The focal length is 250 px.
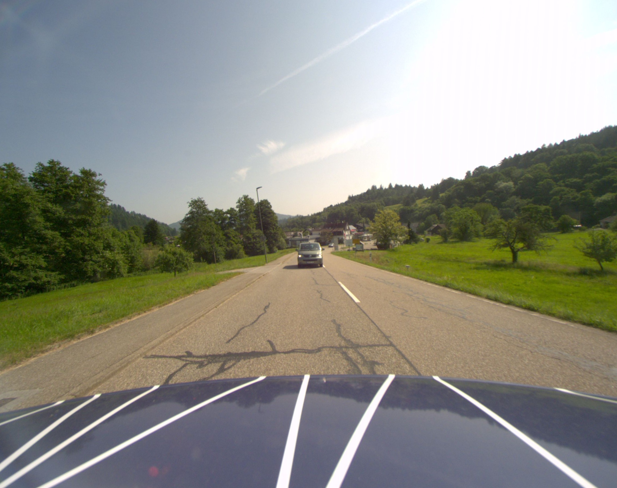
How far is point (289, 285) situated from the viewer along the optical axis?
1097 centimetres

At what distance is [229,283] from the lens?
468 inches

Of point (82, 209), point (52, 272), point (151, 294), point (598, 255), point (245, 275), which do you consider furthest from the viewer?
point (82, 209)

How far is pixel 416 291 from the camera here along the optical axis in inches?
377

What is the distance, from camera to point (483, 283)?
24.7m

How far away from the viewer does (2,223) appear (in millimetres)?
33136

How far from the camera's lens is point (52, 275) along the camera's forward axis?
35.7 m

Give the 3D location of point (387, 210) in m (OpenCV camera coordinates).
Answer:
(20.74, -8.72, 65.95)

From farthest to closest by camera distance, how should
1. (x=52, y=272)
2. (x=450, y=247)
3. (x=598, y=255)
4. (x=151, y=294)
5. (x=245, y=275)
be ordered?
(x=450, y=247), (x=52, y=272), (x=598, y=255), (x=245, y=275), (x=151, y=294)

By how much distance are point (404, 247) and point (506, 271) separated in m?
42.6

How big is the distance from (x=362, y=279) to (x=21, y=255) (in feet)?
150

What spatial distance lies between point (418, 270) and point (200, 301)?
104ft

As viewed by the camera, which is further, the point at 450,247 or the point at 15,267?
the point at 450,247

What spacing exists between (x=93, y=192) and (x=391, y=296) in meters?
51.1

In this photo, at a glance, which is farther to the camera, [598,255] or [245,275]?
[598,255]

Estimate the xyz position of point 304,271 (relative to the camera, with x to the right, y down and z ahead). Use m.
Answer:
(-0.26, 1.86, 16.87)

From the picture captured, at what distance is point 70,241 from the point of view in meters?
38.4

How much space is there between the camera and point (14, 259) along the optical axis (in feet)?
106

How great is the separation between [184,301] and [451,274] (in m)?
30.6

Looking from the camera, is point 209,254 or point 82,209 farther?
point 209,254

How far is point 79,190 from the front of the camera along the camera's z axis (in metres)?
39.8

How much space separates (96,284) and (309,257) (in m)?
38.5

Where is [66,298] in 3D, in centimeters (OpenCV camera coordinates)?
(-2772, 621, 2849)
